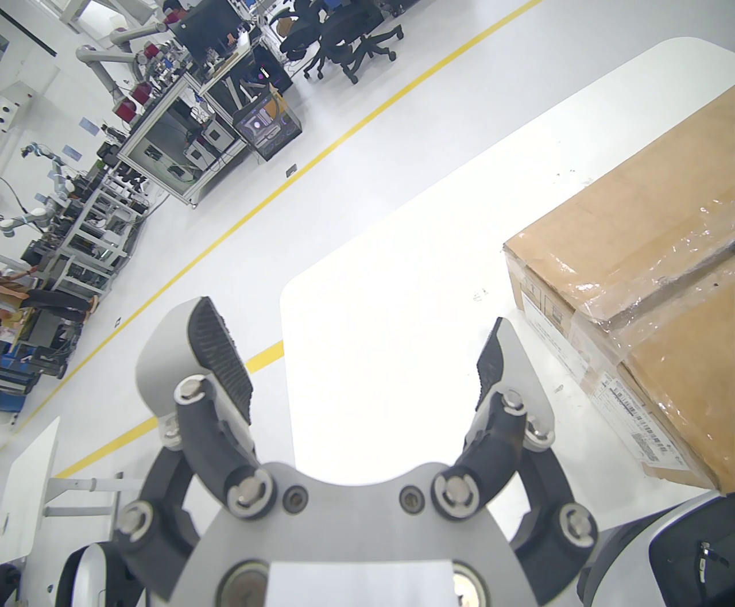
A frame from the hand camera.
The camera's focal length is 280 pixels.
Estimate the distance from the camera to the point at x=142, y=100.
It's about 277 centimeters away.

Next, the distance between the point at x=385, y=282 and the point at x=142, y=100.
Best guess: 396 centimeters.

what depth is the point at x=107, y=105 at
Depth: 380 centimeters.

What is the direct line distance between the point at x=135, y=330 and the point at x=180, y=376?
That's roughly 326 centimeters.

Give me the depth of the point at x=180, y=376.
Somewhere near 8 centimeters.

